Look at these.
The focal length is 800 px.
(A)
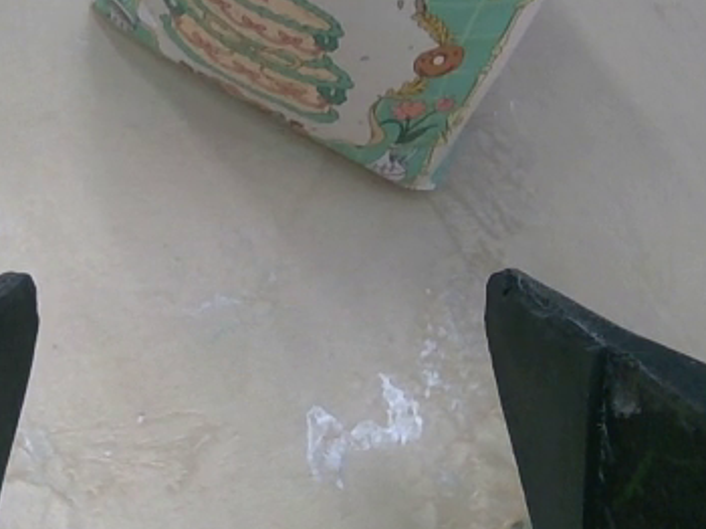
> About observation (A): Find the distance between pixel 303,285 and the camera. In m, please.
0.390
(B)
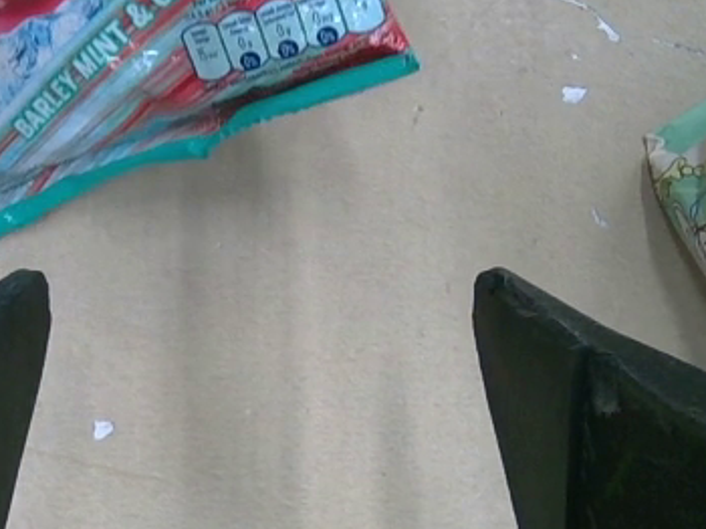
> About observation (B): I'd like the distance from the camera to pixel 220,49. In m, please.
0.162
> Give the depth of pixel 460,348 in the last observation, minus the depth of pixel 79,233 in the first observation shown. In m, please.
-0.133
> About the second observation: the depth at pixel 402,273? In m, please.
0.230
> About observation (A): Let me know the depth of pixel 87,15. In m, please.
0.393
